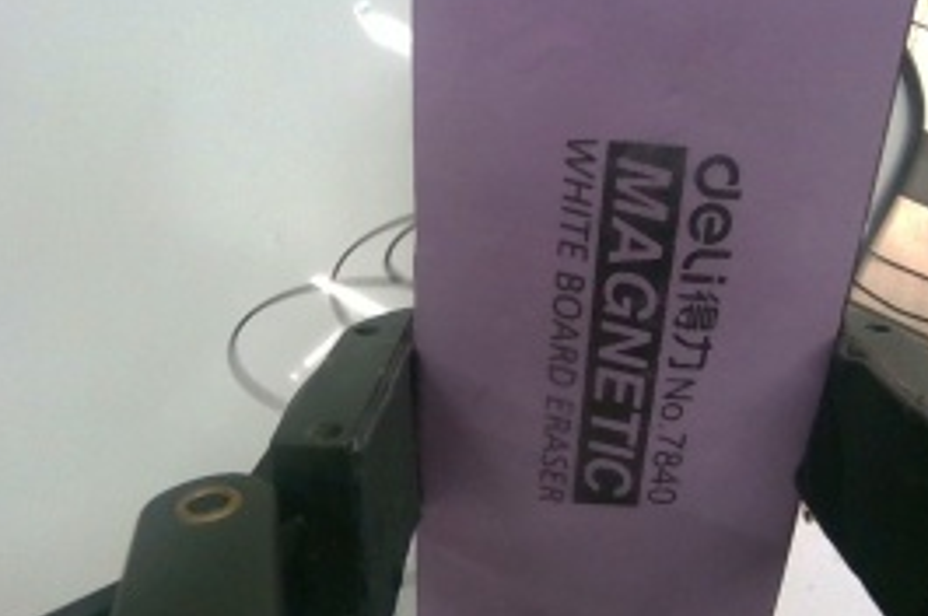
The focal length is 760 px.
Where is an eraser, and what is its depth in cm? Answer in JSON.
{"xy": [656, 43], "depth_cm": 7.7}
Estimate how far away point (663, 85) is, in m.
0.078
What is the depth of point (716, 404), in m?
0.089
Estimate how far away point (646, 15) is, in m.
0.076
